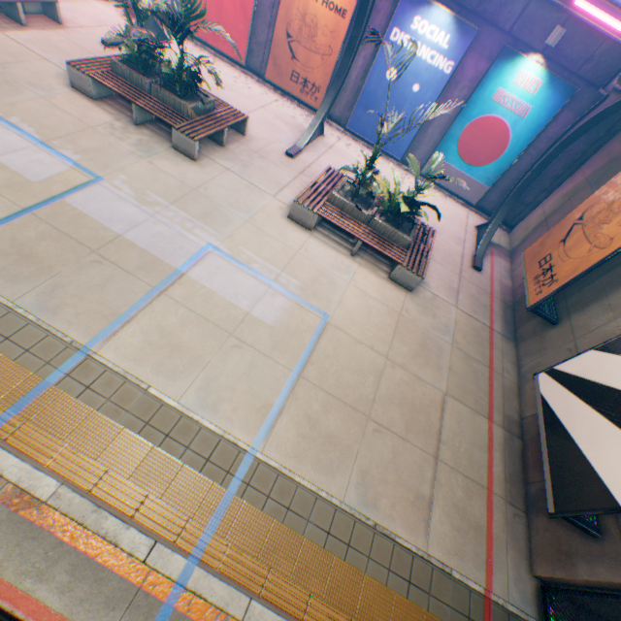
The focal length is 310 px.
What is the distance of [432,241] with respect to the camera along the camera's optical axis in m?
9.20

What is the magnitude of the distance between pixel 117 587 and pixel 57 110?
33.0ft

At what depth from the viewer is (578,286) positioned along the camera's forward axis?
7773 mm

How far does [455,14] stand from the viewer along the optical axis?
962 cm

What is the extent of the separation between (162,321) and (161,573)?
3.56m

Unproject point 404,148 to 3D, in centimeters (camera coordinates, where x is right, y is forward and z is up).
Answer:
(376, 1245, 648)

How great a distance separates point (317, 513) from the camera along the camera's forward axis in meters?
4.65

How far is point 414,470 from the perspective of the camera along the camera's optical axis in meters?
5.55

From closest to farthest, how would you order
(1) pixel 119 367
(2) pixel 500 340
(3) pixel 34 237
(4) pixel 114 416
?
(4) pixel 114 416 < (1) pixel 119 367 < (3) pixel 34 237 < (2) pixel 500 340

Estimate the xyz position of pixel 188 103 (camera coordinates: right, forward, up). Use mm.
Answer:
(-3303, 8422, 5619)

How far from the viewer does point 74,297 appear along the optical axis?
521 centimetres

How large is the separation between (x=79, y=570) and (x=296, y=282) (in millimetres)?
5614

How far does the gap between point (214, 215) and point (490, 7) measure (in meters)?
10.3

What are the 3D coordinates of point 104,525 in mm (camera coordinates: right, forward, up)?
(-2512, 3783, -2619)

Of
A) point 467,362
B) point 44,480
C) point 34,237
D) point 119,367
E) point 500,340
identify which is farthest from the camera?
point 500,340

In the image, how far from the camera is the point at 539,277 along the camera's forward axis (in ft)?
26.1

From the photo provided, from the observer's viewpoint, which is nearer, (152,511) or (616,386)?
(152,511)

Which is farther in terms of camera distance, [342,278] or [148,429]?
[342,278]

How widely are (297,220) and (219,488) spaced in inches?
252

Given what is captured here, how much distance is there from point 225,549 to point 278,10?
1565 cm

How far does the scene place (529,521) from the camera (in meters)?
5.70

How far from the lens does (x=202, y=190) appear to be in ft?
25.9

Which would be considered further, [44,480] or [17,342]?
[17,342]
